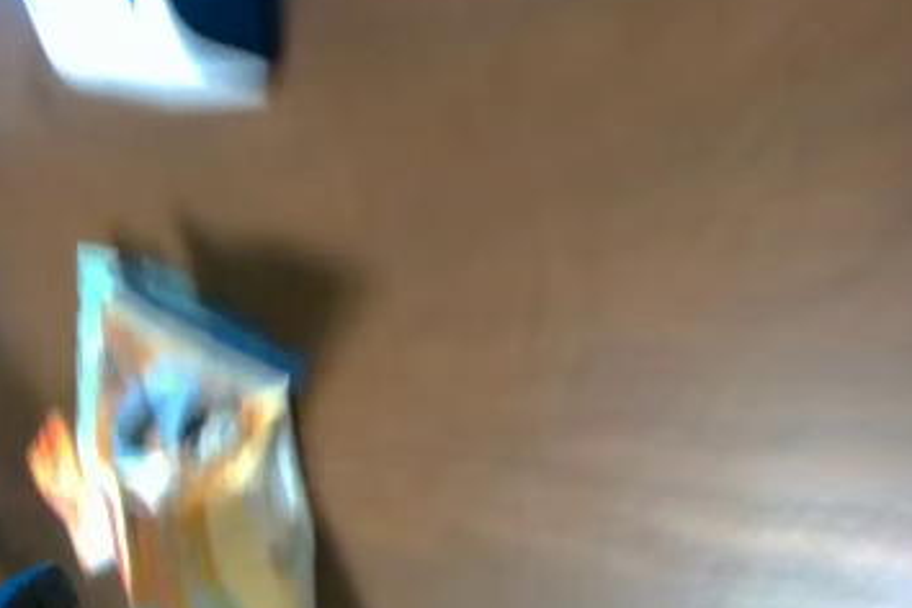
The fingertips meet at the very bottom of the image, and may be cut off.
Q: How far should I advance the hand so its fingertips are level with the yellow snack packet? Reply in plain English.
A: 19.7 centimeters in the pointing direction.
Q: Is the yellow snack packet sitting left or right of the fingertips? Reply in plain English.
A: I'd say left.
